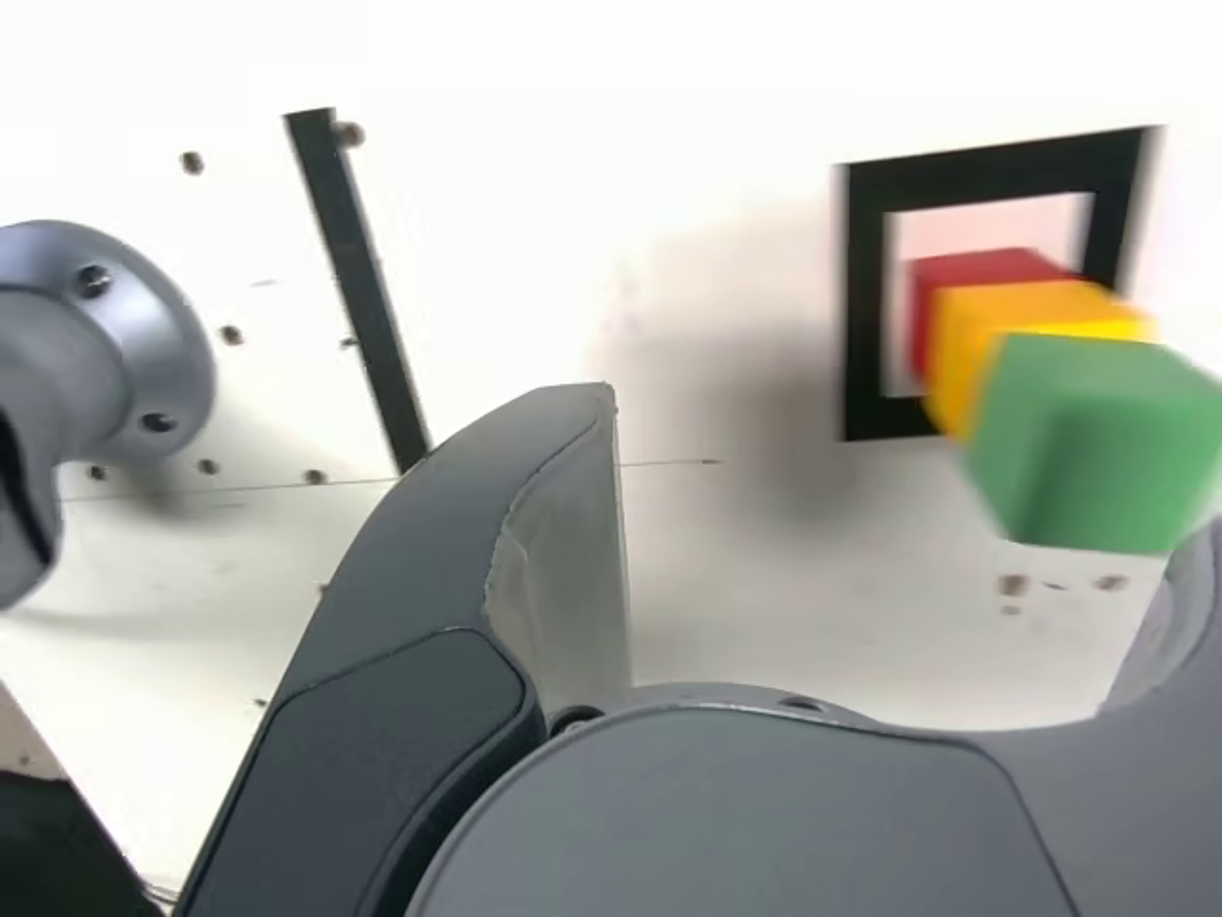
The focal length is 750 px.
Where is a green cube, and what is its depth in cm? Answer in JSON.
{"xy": [1096, 440], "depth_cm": 15.9}
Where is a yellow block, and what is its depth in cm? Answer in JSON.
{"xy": [974, 316], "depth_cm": 20.6}
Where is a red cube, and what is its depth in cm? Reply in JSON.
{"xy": [999, 266], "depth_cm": 24.2}
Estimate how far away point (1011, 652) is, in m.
0.341
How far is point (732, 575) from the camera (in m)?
0.337
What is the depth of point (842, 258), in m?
0.265
